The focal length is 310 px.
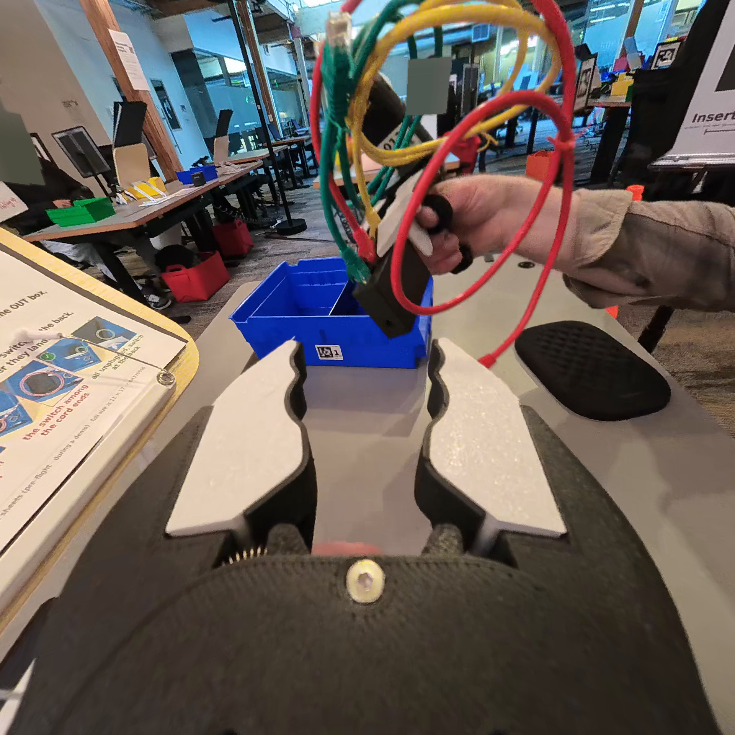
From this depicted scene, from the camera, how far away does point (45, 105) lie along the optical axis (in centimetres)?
471.9

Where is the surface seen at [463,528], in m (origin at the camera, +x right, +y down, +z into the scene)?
(0.020, 0.034, 0.066)

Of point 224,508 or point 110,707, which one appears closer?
point 110,707

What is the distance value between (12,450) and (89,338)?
0.308 ft

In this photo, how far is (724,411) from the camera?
3.857 ft

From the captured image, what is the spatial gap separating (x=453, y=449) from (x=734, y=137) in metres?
0.746

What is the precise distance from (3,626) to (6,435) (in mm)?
98

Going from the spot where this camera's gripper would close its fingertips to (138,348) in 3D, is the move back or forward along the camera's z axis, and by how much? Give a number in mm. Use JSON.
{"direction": "forward", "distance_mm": 111}

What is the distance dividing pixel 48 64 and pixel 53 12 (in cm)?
62.3

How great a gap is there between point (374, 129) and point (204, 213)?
333.7cm

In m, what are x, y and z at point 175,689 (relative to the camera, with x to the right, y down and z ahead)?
(-0.024, 0.041, 0.039)

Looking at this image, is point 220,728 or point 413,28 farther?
point 413,28

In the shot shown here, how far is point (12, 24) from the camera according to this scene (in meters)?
4.185

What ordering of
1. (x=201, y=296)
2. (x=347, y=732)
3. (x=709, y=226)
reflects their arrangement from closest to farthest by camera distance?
(x=347, y=732) → (x=709, y=226) → (x=201, y=296)

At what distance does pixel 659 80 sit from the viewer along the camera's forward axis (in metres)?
1.704

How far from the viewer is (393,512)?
314 mm

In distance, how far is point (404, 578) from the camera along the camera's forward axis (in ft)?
0.162

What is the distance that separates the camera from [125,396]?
22.4cm

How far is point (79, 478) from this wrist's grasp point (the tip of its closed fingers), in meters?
0.183

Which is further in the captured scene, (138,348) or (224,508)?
(138,348)

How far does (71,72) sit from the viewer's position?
4.516 metres

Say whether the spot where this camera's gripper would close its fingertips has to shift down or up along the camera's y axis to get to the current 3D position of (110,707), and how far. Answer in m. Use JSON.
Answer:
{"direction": "down", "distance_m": 0.052}

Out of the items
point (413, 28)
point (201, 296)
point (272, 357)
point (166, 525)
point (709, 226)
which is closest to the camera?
point (166, 525)

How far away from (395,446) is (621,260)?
1.075ft

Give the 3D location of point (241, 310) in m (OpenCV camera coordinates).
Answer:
(-0.199, -0.090, 0.489)

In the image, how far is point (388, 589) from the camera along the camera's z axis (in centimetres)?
4.8

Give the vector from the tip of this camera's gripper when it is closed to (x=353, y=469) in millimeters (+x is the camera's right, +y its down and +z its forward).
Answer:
(-16, 128, 214)
